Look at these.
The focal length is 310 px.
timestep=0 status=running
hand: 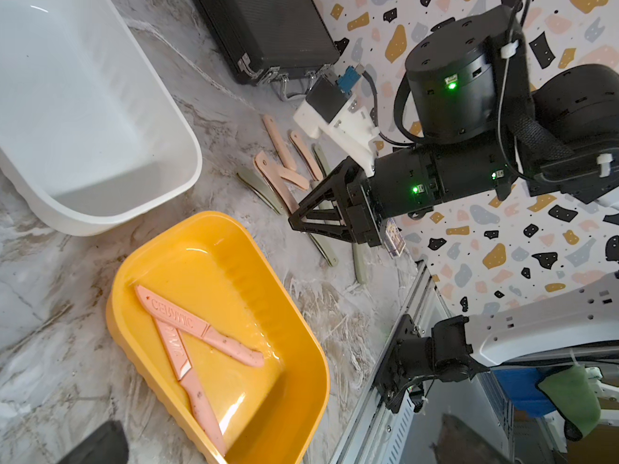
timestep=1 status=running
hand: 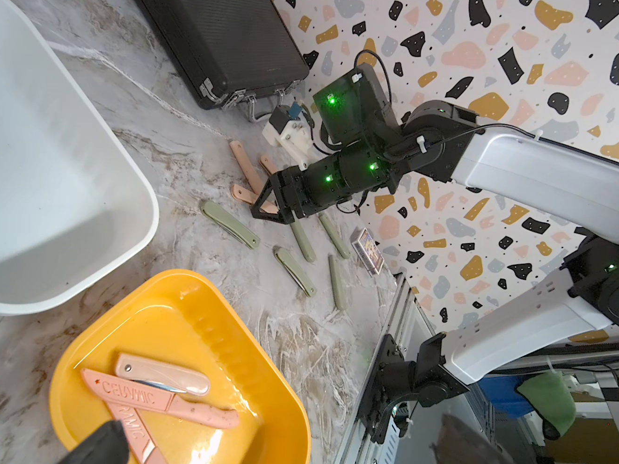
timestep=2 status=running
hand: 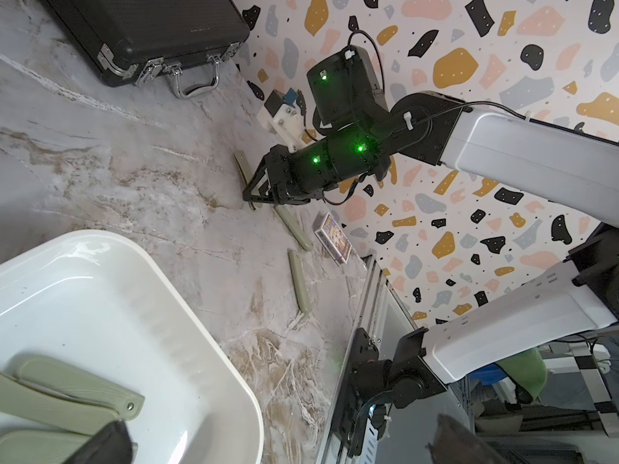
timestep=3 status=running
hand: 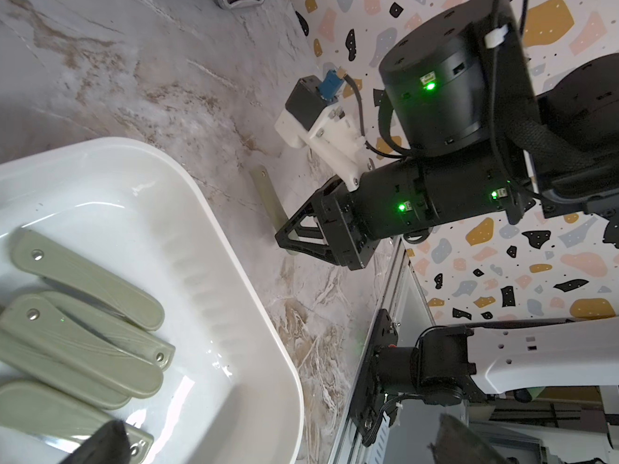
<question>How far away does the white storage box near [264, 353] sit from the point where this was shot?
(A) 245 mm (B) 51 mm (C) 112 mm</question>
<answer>(A)</answer>
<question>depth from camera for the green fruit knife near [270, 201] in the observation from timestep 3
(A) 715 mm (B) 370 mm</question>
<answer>(B)</answer>
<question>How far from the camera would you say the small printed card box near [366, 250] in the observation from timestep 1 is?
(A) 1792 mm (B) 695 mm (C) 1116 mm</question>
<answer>(B)</answer>
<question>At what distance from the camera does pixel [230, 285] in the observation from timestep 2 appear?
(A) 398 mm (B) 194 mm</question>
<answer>(A)</answer>
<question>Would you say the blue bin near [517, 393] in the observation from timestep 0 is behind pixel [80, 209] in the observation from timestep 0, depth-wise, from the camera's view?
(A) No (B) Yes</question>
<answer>(B)</answer>
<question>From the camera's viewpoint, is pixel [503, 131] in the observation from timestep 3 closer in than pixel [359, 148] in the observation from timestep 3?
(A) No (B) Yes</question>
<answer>(B)</answer>
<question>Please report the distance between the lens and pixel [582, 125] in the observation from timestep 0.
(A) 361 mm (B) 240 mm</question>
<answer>(B)</answer>
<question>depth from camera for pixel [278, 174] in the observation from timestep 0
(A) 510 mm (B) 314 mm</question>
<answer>(A)</answer>
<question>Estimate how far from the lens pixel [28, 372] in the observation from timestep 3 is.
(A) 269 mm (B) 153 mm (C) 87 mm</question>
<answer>(B)</answer>
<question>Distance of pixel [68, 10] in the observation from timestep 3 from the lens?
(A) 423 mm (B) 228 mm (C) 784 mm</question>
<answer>(B)</answer>
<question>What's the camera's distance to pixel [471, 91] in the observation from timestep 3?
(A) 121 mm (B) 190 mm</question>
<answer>(B)</answer>
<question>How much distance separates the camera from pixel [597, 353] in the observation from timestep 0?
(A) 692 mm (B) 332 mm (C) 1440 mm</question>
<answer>(A)</answer>
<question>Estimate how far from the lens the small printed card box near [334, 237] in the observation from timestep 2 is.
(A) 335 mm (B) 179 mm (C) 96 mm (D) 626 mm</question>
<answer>(D)</answer>
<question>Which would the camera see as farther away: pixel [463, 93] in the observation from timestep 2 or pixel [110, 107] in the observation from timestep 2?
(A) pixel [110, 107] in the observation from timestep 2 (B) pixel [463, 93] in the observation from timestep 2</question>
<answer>(B)</answer>
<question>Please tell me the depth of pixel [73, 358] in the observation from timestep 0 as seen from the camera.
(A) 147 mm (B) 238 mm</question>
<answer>(B)</answer>
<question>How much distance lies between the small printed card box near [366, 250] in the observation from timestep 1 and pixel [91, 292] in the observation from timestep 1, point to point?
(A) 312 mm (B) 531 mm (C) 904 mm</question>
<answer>(B)</answer>
